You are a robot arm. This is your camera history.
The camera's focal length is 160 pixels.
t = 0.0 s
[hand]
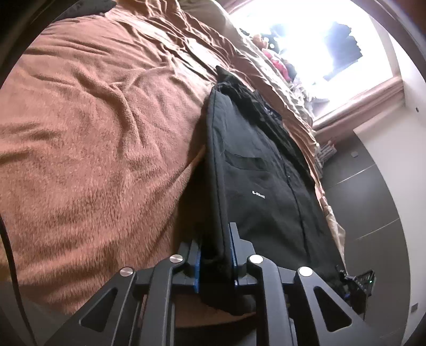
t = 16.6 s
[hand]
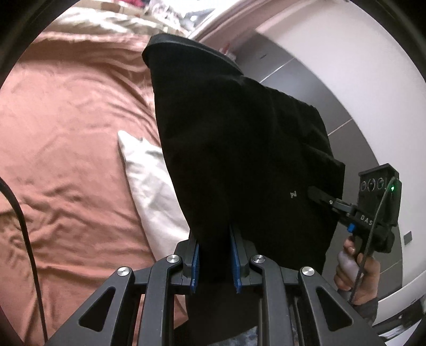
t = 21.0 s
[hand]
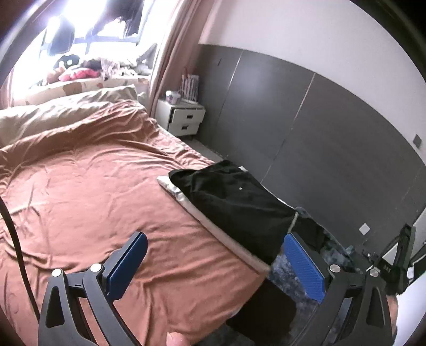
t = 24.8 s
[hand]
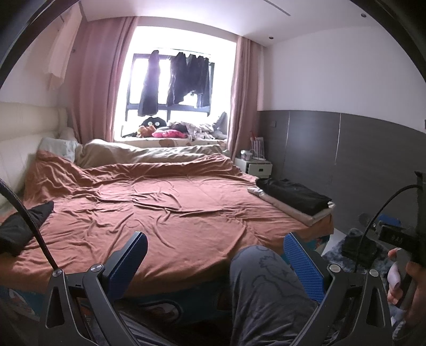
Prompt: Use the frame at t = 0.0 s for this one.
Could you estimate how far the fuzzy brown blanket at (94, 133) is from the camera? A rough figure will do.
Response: 4 inches, roughly.

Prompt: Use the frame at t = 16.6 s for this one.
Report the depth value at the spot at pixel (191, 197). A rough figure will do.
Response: It's about 4 inches away.

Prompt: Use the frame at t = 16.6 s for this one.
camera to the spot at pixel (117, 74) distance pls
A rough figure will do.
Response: I'd estimate 16 inches.

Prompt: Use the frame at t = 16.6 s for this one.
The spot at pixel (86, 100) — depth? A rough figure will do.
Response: 12 inches or so.

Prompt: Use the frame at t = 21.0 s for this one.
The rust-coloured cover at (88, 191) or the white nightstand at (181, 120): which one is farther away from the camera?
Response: That's the white nightstand.

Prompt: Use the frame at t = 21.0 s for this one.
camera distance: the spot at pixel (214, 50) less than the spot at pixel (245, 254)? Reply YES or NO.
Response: NO

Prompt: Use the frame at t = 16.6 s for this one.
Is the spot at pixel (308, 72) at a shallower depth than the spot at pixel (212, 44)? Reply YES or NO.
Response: YES

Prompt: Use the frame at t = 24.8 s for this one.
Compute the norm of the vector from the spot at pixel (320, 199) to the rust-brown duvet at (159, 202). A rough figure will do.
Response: Roughly 30 inches.

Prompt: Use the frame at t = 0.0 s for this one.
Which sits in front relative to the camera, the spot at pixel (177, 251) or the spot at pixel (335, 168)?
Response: The spot at pixel (177, 251), by the look of it.

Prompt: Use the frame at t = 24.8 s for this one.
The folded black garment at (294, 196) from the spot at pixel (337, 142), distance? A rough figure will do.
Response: 44 inches

